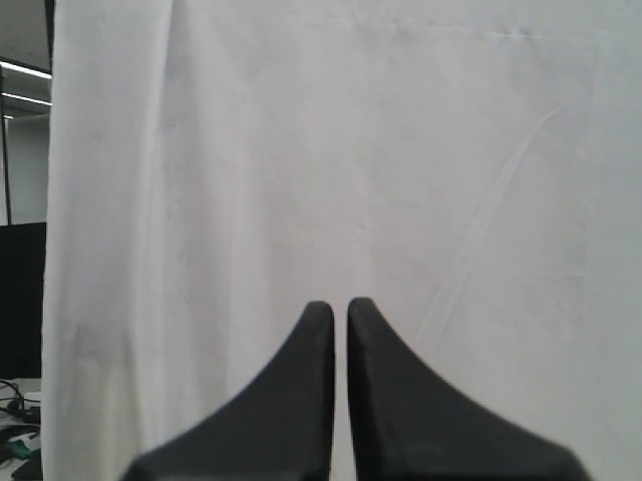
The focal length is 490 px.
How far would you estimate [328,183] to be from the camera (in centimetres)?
74.8

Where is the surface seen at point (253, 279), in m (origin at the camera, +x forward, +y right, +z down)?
(0.774, -0.104, 0.094)

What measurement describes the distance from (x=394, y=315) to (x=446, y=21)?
0.430 metres

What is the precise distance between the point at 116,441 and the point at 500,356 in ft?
2.063

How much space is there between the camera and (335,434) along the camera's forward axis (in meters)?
0.774

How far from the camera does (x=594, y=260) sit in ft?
2.192

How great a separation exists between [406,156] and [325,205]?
0.141 meters

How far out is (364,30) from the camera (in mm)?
738

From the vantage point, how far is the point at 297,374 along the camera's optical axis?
0.267 feet

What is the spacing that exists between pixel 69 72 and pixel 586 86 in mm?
804

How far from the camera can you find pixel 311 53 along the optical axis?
0.755m

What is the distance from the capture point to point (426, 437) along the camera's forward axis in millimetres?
60

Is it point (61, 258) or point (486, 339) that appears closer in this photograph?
point (486, 339)

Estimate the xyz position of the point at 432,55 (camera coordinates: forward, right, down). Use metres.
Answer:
(0.719, 0.163, -0.237)

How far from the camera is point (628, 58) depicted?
0.662 metres

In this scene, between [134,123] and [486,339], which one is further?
[134,123]

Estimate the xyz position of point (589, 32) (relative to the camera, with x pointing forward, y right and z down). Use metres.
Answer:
(0.673, 0.364, -0.252)

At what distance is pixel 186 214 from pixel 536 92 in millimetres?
553

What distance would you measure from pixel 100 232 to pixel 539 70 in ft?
2.361

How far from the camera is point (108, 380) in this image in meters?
0.823

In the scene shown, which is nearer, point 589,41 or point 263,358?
point 589,41
